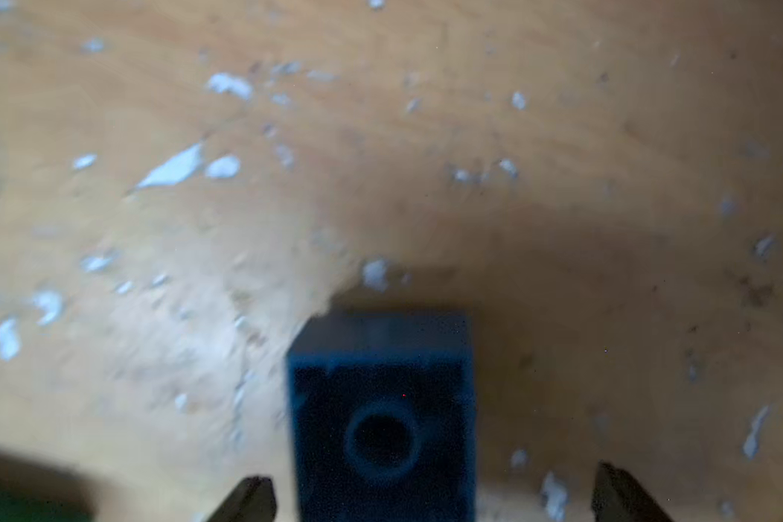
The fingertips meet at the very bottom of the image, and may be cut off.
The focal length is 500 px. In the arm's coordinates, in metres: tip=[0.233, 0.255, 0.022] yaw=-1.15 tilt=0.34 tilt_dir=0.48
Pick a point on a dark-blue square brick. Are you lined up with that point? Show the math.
Dark-blue square brick: pixel (383, 421)
Spot straight below the gripper: (424, 502)
Error right in the picture ~ -0.009 m
Error up in the picture ~ 0.015 m
Picture right, in the arm's axes = (cos(yaw), sin(yaw)) = (cos(-1.15), sin(-1.15)) = (0.408, -0.913)
Picture up, in the arm's axes = (-sin(yaw), cos(yaw)) = (0.913, 0.408)
Move = error right * picture right + error up * picture up = -0.009 * (0.408, -0.913) + 0.015 * (0.913, 0.408) = (0.010, 0.014) m
Target = tip + move = (0.233, 0.255) + (0.010, 0.014) = (0.243, 0.269) m
Length of the move = sqrt(0.010**2 + 0.014**2) = 0.017 m
Lined up (within 0.02 m)? 0.017 < 0.02, so yes
